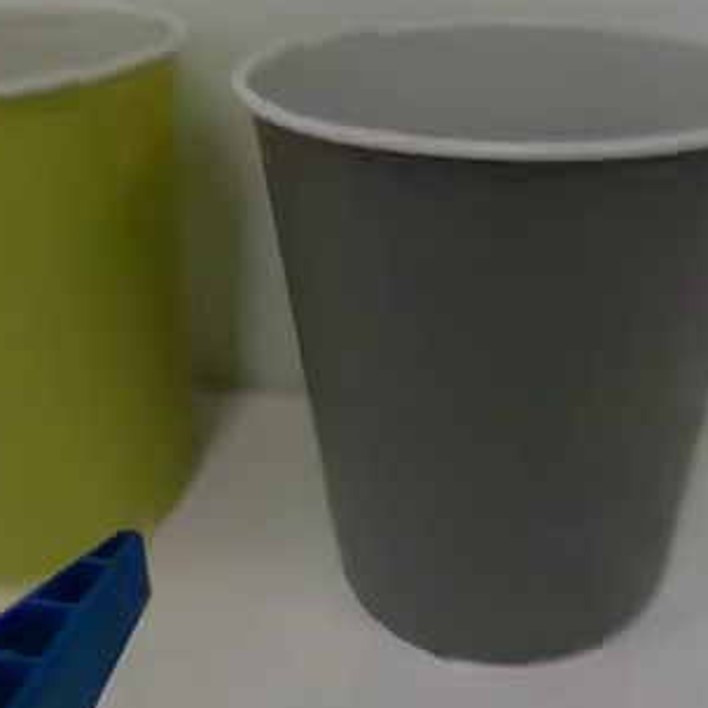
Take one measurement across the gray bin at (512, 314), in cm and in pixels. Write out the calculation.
Real size ≈ 27.7 cm
Opposite edges: (508, 29), (508, 660)
Size in the image = 660 - 29 = 631 px
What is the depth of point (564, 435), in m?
0.32
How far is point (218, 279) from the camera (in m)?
0.53
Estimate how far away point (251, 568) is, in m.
0.43
